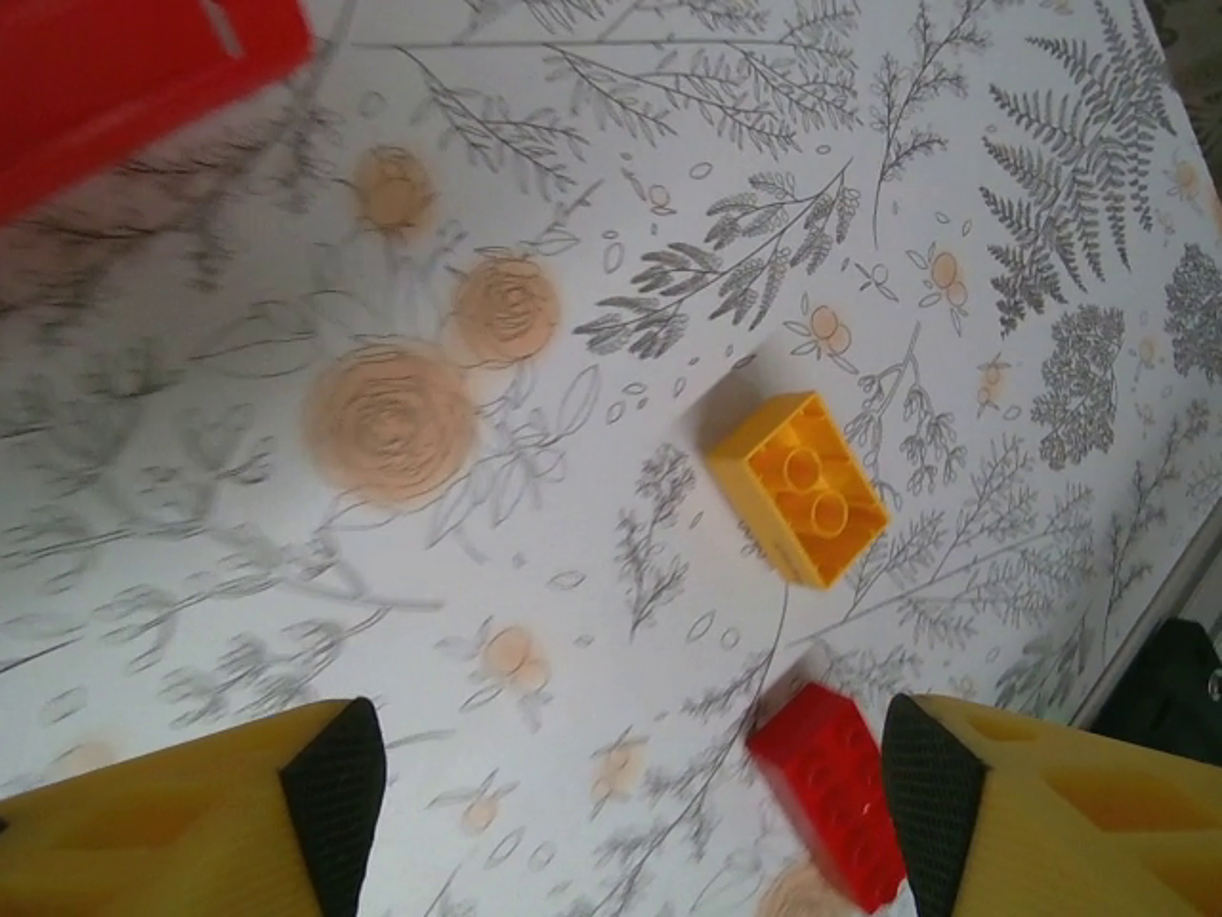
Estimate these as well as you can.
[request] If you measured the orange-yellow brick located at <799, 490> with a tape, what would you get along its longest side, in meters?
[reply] 0.051
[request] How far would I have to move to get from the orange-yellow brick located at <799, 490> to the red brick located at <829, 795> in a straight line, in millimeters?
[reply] 91
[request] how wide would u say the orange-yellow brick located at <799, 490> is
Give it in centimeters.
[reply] 3.6
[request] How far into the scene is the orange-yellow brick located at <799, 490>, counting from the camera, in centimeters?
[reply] 20.6
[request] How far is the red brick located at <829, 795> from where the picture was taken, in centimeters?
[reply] 21.6
